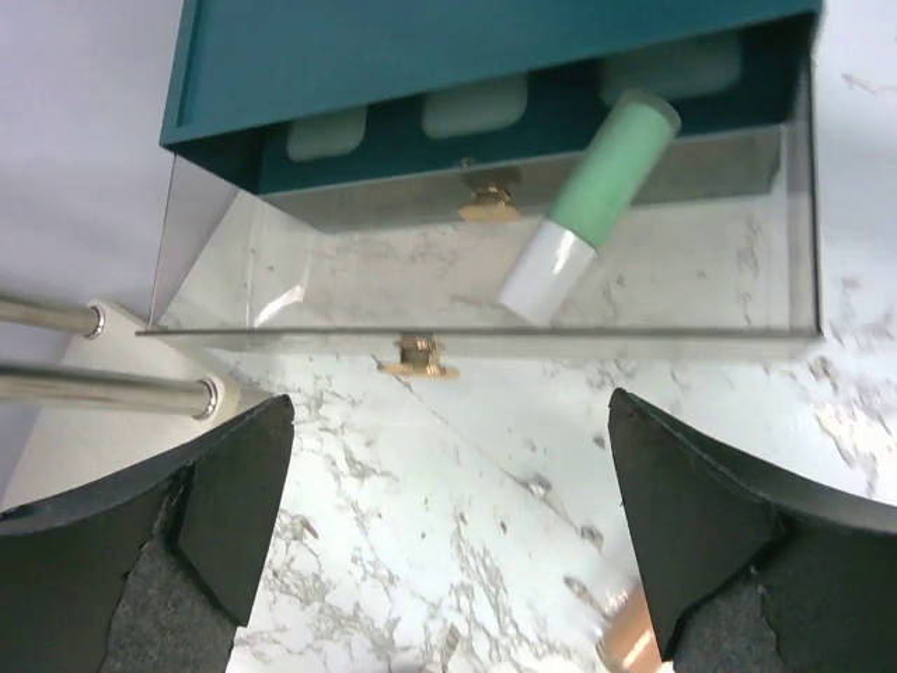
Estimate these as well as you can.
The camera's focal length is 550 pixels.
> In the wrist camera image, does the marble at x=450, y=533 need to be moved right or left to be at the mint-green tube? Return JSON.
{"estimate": "right"}
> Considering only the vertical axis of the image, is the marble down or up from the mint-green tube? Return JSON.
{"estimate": "down"}
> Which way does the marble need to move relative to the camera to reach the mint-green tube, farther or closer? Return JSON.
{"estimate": "closer"}
